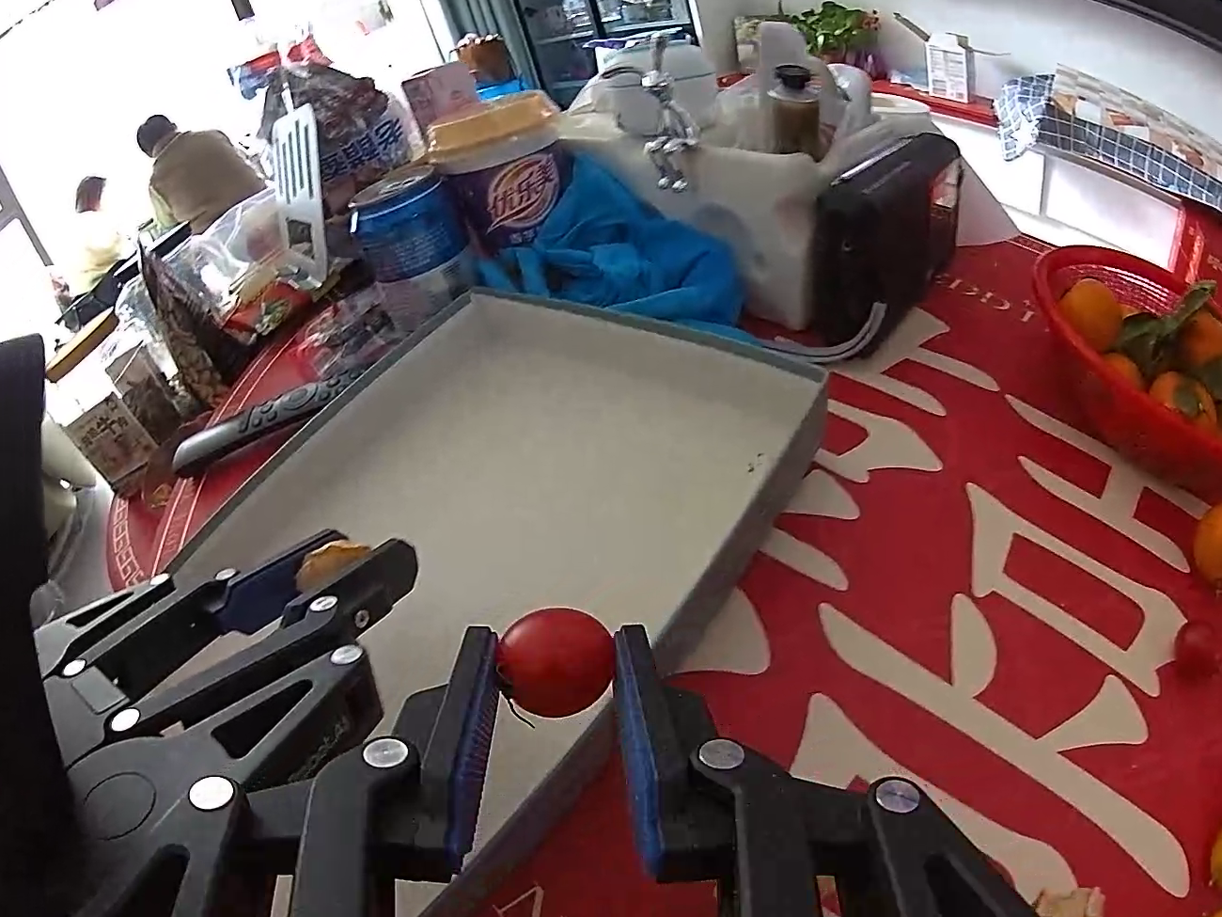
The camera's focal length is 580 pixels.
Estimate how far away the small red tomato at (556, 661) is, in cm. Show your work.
True span ≈ 2.3 cm
Edge pixels: (556, 608), (556, 718)
Span in pixels = 718 − 608 = 110 px
Distance = focal length × true span / span in pixels = 580 × 2.3 / 110 = 12.1 cm
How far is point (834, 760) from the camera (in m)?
0.147
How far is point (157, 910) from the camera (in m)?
0.046
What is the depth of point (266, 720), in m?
0.103
